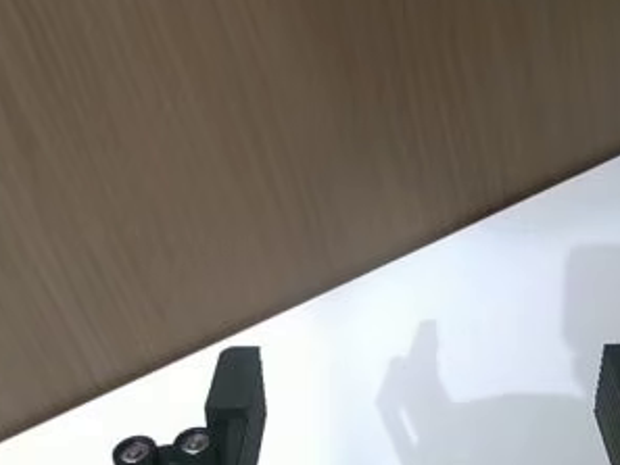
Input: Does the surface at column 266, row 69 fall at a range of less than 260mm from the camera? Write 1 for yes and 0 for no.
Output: 0
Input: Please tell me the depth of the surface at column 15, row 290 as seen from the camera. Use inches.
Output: roughly 14.4in
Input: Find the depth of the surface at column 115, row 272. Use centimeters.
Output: roughly 37.8cm
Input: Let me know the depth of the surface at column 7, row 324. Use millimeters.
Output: roughly 371mm
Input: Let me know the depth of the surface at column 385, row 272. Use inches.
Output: roughly 16.3in
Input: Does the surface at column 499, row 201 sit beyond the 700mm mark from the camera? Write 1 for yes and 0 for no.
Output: 0
